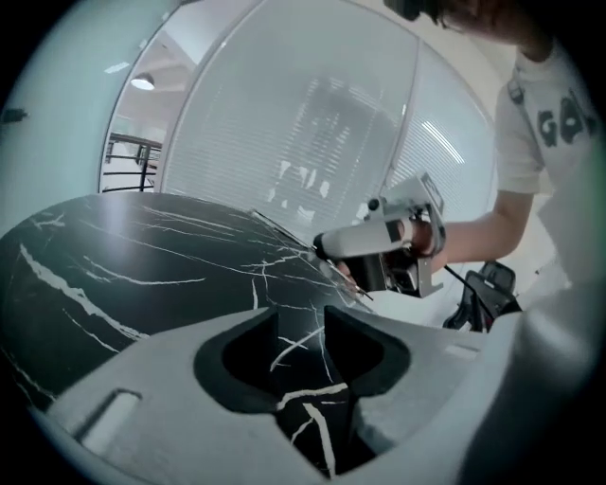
camera-to-pixel x=220, y=164 distance	572 mm
pixel x=201, y=252 depth (from camera)	235 mm
pixel x=399, y=268 camera distance	151 mm
